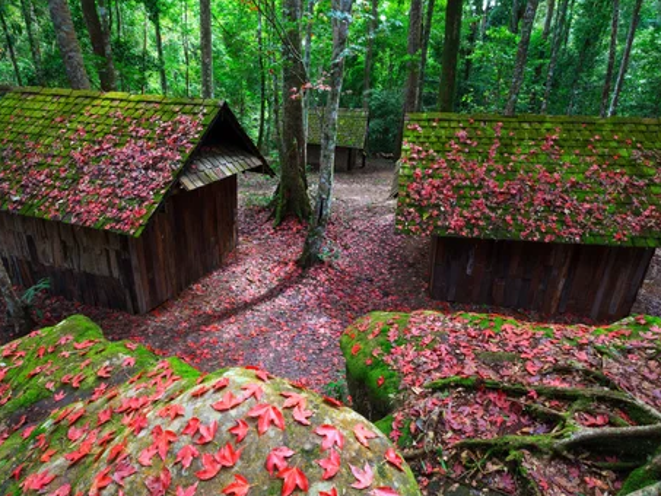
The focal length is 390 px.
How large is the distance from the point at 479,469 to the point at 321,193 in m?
7.24

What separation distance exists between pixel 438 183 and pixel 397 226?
4.91 ft

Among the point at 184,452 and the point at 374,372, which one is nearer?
the point at 184,452

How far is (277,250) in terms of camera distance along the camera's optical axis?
37.7 ft

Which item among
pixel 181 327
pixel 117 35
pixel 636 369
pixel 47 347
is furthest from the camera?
pixel 117 35

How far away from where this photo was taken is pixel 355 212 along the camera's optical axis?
14.9 meters

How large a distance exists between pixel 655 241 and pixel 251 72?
18787mm

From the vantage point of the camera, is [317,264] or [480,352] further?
[317,264]

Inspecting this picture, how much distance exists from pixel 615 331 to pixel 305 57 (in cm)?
1115

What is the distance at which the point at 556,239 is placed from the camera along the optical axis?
8.03 metres

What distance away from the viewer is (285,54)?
10.8 meters

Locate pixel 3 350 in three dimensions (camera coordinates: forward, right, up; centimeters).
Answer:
(474, -397, -124)

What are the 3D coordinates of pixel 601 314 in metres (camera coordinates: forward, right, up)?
(9.06, 6.10, -1.48)

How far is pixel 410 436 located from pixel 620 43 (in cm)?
3616

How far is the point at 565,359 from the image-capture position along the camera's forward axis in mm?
4028

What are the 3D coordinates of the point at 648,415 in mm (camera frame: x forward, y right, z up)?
(3136, 2443, -1278)

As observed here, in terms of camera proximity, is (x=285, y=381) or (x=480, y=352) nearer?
(x=285, y=381)

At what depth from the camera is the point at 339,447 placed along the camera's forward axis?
83.5 inches

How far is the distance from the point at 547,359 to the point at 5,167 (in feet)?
34.8

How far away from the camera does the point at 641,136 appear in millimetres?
9165

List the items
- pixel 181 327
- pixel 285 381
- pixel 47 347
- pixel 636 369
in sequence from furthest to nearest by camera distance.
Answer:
pixel 181 327, pixel 47 347, pixel 636 369, pixel 285 381

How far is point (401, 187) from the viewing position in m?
8.85

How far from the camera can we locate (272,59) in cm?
1380
